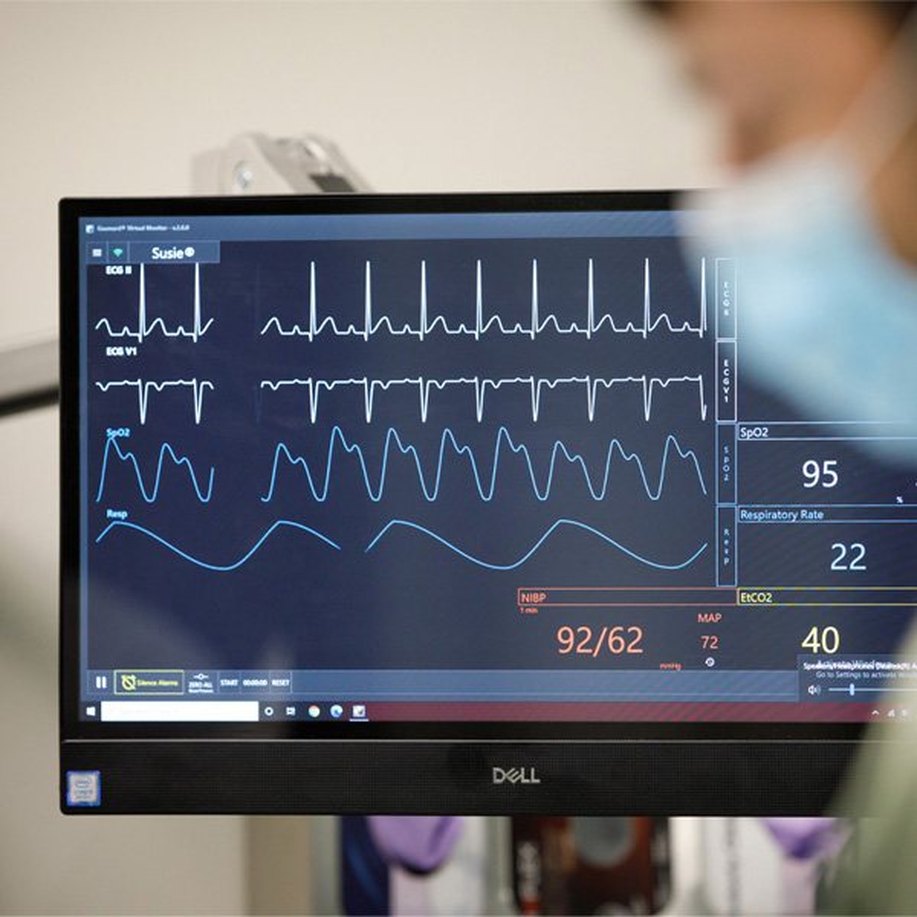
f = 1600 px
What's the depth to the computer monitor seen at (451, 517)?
around 884 millimeters

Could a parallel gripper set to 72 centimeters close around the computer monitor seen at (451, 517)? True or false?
true

